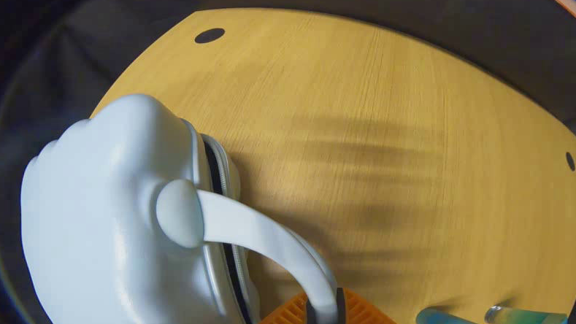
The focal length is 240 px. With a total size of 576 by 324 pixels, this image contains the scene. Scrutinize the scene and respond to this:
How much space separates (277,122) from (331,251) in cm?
16.2

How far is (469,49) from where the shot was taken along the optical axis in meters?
0.29

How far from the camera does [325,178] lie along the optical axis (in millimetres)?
227

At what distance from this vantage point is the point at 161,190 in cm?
12.0

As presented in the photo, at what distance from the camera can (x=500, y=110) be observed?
10.11 inches

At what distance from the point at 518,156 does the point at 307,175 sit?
1.059ft

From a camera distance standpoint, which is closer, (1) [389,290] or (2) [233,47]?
(1) [389,290]

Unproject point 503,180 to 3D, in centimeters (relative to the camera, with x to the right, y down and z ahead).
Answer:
(27.9, 1.4, 21.0)

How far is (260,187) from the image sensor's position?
229 mm

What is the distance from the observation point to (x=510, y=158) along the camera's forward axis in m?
0.22

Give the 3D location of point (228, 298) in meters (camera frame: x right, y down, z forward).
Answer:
(-0.044, 0.099, 0.127)

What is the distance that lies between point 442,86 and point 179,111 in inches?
14.16

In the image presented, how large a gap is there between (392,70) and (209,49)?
0.907 feet

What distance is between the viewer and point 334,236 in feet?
0.67

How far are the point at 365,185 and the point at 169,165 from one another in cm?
17.7

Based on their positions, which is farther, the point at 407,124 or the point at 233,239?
the point at 407,124

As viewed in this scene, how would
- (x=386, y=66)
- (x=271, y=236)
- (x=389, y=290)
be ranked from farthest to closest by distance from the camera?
(x=386, y=66)
(x=389, y=290)
(x=271, y=236)

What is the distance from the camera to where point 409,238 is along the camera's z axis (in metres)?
0.20

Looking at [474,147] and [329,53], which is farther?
[329,53]

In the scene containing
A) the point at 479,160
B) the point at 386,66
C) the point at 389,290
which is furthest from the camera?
the point at 386,66

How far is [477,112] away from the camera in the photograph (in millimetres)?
251

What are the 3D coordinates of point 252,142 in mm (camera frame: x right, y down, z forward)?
(-39, -24, 248)

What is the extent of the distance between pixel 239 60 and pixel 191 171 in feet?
0.77
